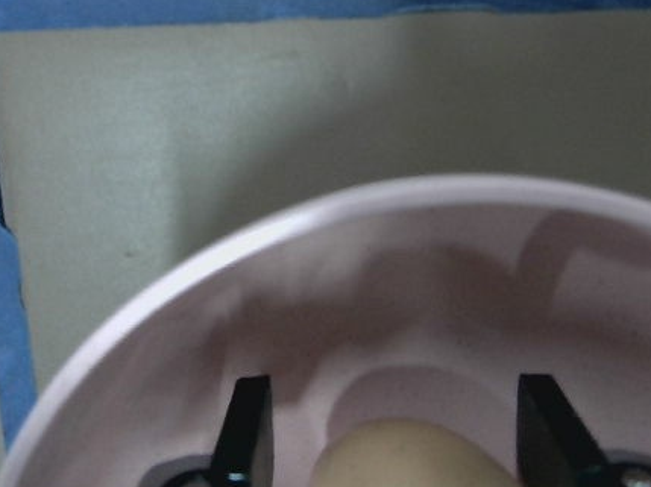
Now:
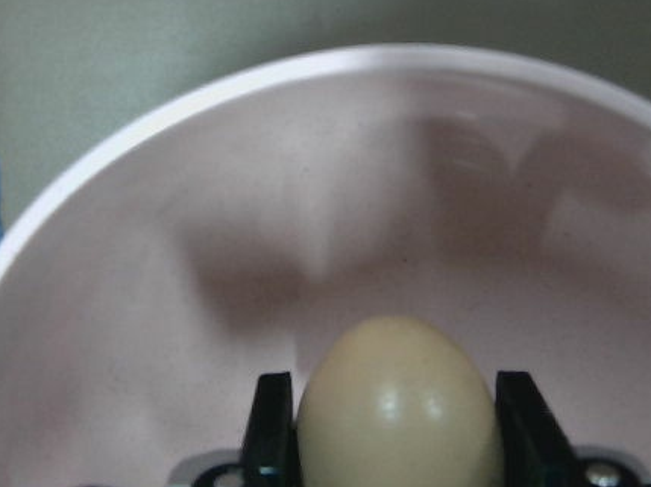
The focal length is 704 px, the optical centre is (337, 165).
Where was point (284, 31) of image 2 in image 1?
[308, 94]
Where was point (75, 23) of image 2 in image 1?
[90, 97]
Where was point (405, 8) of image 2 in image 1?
[432, 64]
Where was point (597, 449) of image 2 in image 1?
on the gripper
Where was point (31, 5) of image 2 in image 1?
[44, 81]
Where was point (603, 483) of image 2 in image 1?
on the gripper
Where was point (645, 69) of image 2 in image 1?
out of view
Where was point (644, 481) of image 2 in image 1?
on the gripper
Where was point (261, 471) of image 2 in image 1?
on the gripper
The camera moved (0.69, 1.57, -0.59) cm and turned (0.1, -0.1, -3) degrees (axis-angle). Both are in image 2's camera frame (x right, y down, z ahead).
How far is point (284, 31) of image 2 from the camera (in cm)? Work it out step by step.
In image 1: (308, 94)
Lens distortion: small
Without the rotation = (308, 94) rotated by (-0.1, 0.1, 3) degrees = (313, 94)
Parallax in y = 94 - 31 = 63 px
Pixels from centre = 94 - 165 = -71 px
Depth = (focal length · move down - pixels from centre · move ahead) / parallax = (704 · 1.57 - (-71) · (-0.59)) / 63 = (1105.28 - 41.89) / 63 = 1063.39 / 63 = 16.9 cm
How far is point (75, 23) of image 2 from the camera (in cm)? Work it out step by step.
In image 1: (90, 97)
Lens distortion: small
Without the rotation = (90, 97) rotated by (-0.1, 0.1, 3) degrees = (95, 85)
Parallax in y = 85 - 23 = 62 px
Pixels from centre = 85 - 165 = -80 px
Depth = (focal length · move down - pixels from centre · move ahead) / parallax = (704 · 1.57 - (-80) · (-0.59)) / 62 = (1105.28 - 47.2) / 62 = 1058.08 / 62 = 17.1 cm
